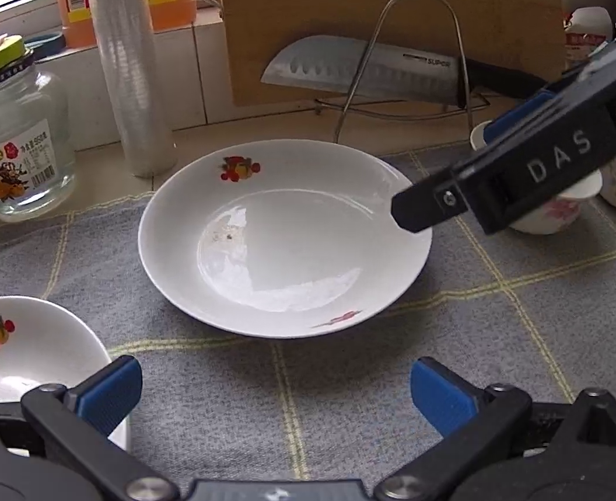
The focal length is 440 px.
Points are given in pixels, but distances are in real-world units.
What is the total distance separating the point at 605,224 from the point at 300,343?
0.939 ft

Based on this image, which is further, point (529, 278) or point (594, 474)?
point (529, 278)

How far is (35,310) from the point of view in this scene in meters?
0.207

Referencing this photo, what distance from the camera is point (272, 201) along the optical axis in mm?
321

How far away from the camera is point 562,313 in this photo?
0.250m

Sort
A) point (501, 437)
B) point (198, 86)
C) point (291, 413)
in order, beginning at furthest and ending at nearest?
1. point (198, 86)
2. point (291, 413)
3. point (501, 437)

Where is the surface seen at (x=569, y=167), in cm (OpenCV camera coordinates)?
(7.3, -2.3, 10.4)

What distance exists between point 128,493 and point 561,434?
0.264ft

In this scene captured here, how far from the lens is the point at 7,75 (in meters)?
0.262

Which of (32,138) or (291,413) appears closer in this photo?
(291,413)

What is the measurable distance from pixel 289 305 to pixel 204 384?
0.222 ft

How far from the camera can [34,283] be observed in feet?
0.890

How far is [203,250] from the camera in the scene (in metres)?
0.283

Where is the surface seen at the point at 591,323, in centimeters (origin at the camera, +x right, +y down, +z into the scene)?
(19.0, 4.7, 24.3)

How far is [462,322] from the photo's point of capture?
24.6cm

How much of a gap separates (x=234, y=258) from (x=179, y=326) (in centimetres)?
6.0

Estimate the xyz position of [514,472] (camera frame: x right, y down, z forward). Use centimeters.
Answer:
(3.5, 3.7, 6.0)

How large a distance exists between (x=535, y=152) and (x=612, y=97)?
0.029m

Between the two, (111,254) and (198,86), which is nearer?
(111,254)

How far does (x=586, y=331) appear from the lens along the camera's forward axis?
238 mm

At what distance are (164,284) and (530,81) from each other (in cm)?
37.6

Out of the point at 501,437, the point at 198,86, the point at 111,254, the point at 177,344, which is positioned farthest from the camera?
the point at 198,86

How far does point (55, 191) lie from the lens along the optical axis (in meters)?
0.338
